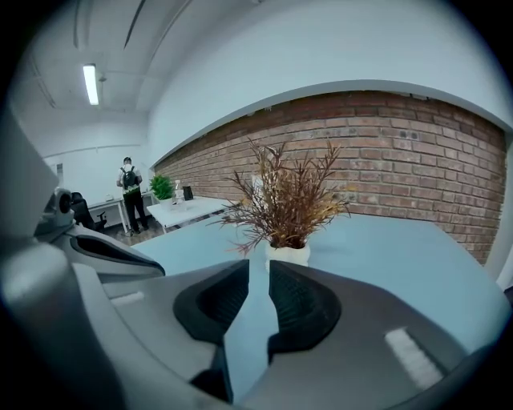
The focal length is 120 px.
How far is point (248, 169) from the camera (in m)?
0.894
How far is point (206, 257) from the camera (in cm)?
31.0
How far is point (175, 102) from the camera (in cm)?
115.3
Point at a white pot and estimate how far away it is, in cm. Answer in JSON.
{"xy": [287, 255], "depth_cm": 21.1}
